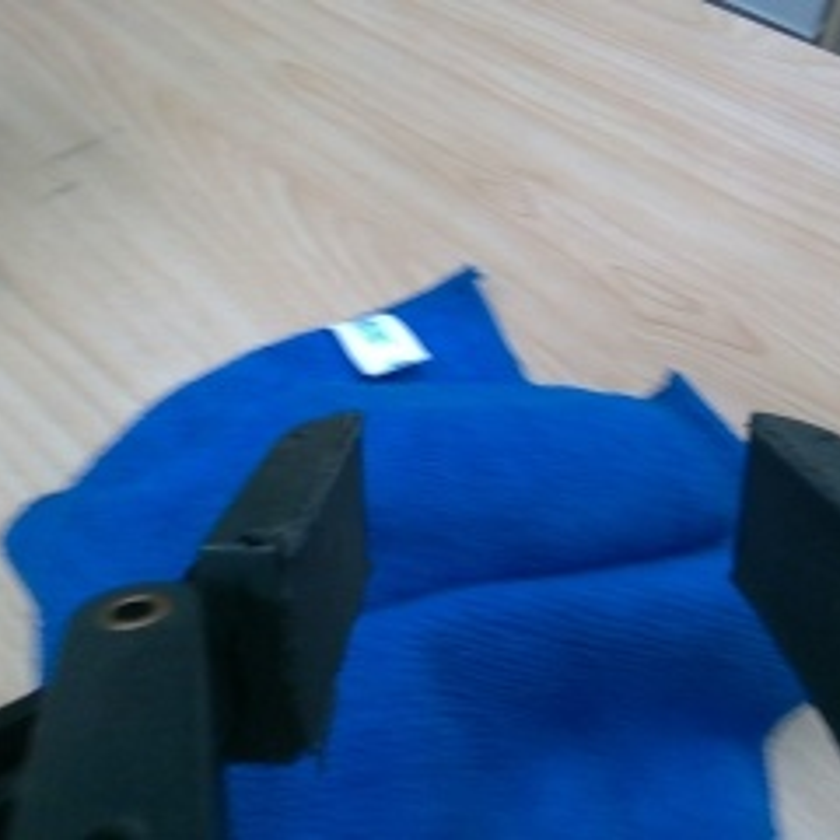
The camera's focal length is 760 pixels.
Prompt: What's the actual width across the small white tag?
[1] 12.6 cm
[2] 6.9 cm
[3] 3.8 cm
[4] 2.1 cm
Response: 4

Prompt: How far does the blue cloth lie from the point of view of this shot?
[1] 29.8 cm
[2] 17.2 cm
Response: 2

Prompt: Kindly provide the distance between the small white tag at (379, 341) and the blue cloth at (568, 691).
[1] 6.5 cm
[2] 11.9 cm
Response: 2

